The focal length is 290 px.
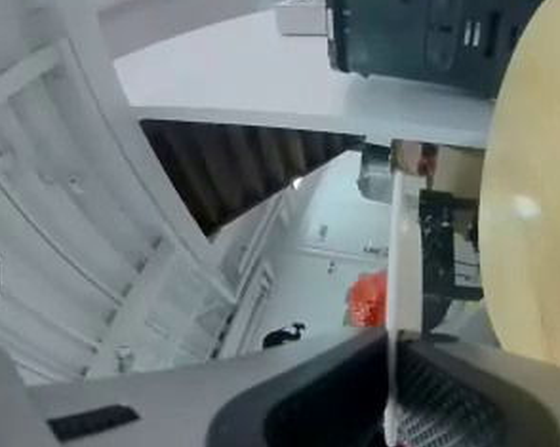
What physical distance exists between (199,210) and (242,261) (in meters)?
0.86

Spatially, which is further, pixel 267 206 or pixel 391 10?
pixel 267 206

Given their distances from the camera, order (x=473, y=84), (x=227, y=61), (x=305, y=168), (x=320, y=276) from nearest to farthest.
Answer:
(x=473, y=84) → (x=227, y=61) → (x=305, y=168) → (x=320, y=276)

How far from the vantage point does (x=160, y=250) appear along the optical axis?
243.9 cm

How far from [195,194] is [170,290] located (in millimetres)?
852

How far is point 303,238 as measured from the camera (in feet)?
13.16

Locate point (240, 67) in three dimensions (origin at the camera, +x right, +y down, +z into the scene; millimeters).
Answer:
(-300, -977, 1765)

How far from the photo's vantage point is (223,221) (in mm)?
2822

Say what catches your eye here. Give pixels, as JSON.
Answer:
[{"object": "plate", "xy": [395, 255]}]

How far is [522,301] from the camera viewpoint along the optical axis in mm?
304

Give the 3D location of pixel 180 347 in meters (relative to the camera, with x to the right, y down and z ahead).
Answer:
(-0.988, 1.160, 2.821)

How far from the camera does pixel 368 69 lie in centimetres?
109.8

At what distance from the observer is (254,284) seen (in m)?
3.40

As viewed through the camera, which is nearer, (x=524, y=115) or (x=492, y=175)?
(x=524, y=115)

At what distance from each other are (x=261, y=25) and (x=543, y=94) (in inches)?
112.30

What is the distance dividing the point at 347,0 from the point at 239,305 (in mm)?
3071

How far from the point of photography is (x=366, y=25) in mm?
940

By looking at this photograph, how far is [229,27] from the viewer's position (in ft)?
8.62
